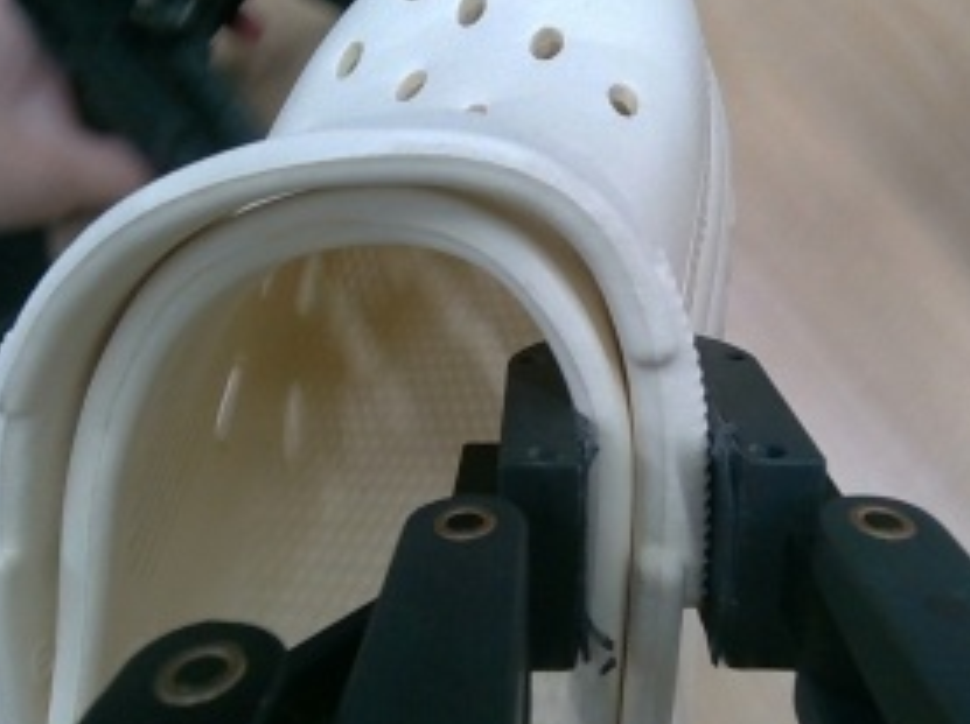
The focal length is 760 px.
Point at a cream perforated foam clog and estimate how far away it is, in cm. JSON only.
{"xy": [569, 211], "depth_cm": 8.1}
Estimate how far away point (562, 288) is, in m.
0.085
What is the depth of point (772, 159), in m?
0.275
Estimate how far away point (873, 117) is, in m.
0.276
